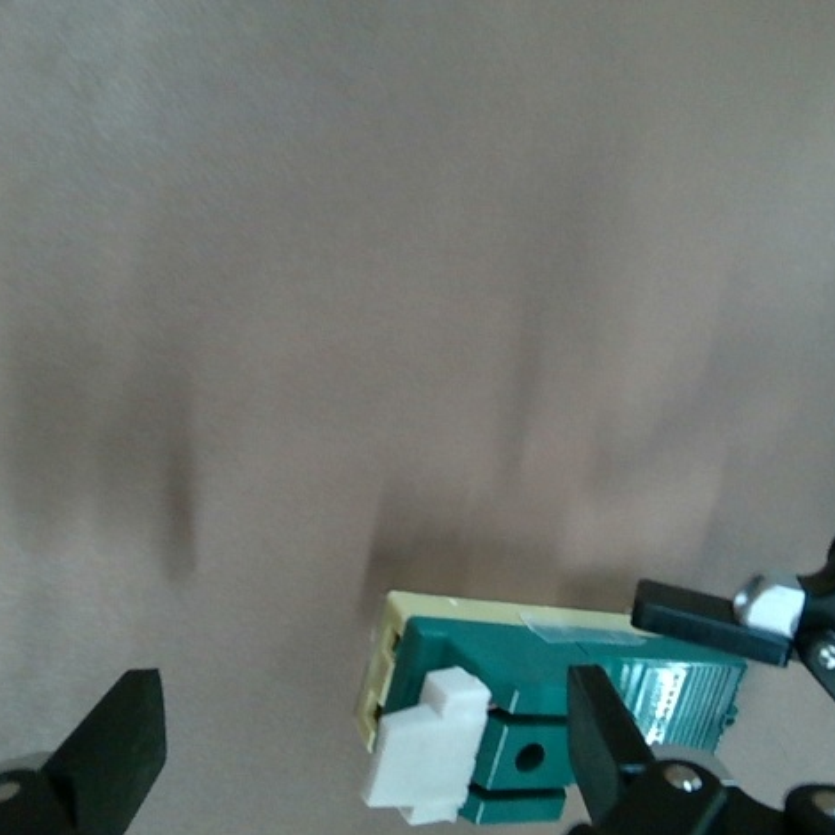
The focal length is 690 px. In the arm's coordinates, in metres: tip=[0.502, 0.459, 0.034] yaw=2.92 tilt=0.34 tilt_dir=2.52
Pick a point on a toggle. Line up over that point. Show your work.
Toggle: pixel (427, 766)
Where the gripper would land: (331, 605)
Error right in the image ≈ 0.013 m
Error up in the image ≈ -0.022 m
Image right, in the arm's axes = (cos(yaw), sin(yaw)) = (cos(2.92), sin(2.92)) = (-0.976, 0.220)
Image up, in the arm's axes = (-sin(yaw), cos(yaw)) = (-0.220, -0.976)
Move = error right · image right + error up · image up = 0.013 · (-0.976, 0.220) + (-0.022) · (-0.220, -0.976) = (-0.008, 0.024) m
Target = tip + move = (0.502, 0.459) + (-0.008, 0.024) = (0.494, 0.483) m
Length of the move = √((-0.008)² + 0.024²) = 0.025 m
Lined up before moving (within 0.02 m)? 0.025 ≥ 0.02, so no
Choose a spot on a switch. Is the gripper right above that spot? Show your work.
Switch: pixel (523, 693)
Where the gripper would land: (331, 605)
Error right in the image ≈ 0.039 m
Error up in the image ≈ -0.009 m
Image right, in the arm's axes = (cos(yaw), sin(yaw)) = (cos(2.92), sin(2.92)) = (-0.976, 0.220)
Image up, in the arm's axes = (-sin(yaw), cos(yaw)) = (-0.220, -0.976)
Move = error right · image right + error up · image up = 0.039 · (-0.976, 0.220) + (-0.009) · (-0.220, -0.976) = (-0.036, 0.017) m
Target = tip + move = (0.502, 0.459) + (-0.036, 0.017) = (0.466, 0.476) m
Length of the move = √((-0.036)² + 0.017²) = 0.040 m
Lined up (within 0.02 m)? 0.040 ≥ 0.02, so no
